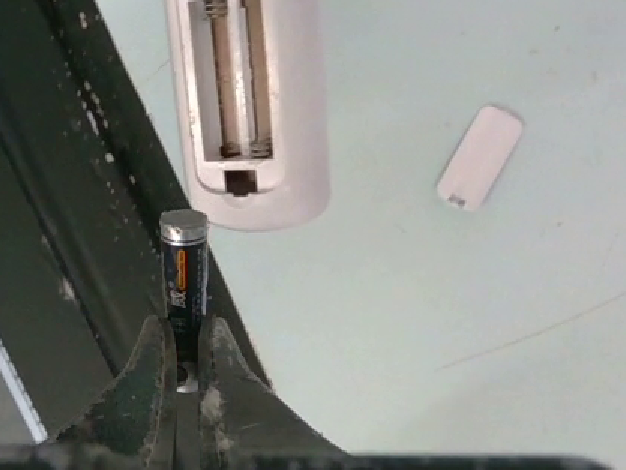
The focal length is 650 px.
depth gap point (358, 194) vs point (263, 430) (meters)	0.320
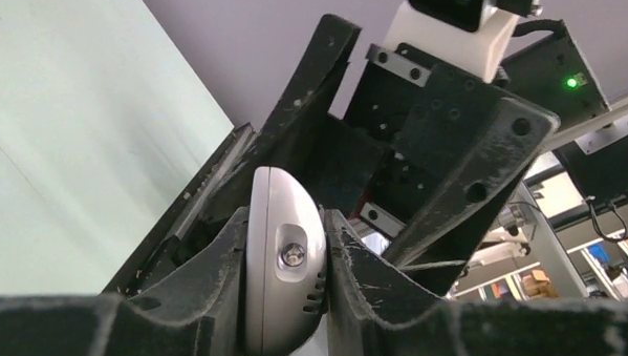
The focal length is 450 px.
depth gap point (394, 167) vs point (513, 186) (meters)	0.045
